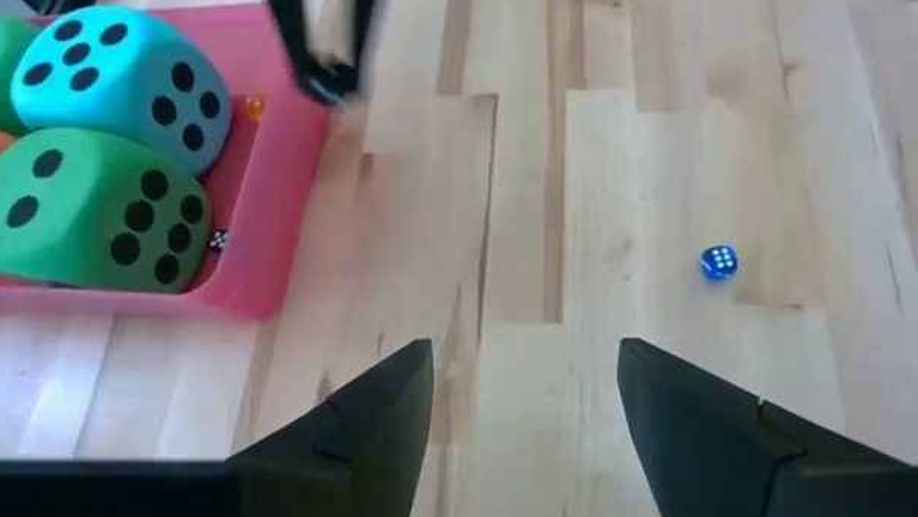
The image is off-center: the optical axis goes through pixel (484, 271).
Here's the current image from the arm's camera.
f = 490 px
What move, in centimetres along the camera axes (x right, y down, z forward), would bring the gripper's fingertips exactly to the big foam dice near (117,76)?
-20.8, -12.4, 15.3
